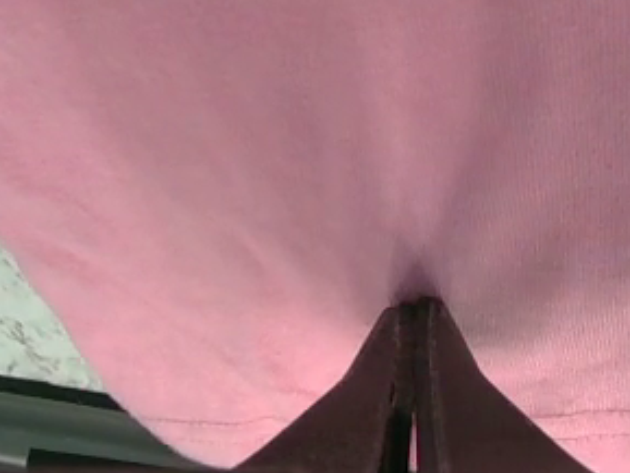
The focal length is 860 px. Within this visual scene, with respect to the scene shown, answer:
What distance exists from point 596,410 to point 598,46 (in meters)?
0.073

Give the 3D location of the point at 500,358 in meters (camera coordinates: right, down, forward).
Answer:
(0.033, 0.021, 0.148)

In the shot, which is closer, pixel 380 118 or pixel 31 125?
pixel 380 118

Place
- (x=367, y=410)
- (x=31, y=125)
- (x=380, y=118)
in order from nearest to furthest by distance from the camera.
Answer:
(x=367, y=410)
(x=380, y=118)
(x=31, y=125)

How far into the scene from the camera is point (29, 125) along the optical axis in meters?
0.145

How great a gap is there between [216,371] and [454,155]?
0.078m

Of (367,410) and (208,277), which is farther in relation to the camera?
(208,277)

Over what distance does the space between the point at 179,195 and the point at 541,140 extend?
0.062 meters

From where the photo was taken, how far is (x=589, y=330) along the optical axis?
0.449 feet

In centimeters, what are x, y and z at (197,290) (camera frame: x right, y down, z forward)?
(-2.1, 1.0, 16.3)

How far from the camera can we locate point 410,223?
13.5 centimetres

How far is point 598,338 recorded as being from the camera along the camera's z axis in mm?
138

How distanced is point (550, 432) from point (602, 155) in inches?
2.54

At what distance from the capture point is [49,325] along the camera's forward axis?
19.2 cm

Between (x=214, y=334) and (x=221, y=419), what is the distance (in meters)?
0.027

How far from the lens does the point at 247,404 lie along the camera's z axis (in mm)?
182

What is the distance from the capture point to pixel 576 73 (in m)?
0.108

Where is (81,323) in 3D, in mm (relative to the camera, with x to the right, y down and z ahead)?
(-46, 17, 179)

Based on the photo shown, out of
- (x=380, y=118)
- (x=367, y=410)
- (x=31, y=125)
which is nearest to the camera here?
(x=367, y=410)

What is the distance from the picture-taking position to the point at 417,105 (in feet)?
0.393

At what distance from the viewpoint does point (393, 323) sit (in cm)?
13.2

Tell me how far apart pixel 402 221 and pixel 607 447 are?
0.204 ft
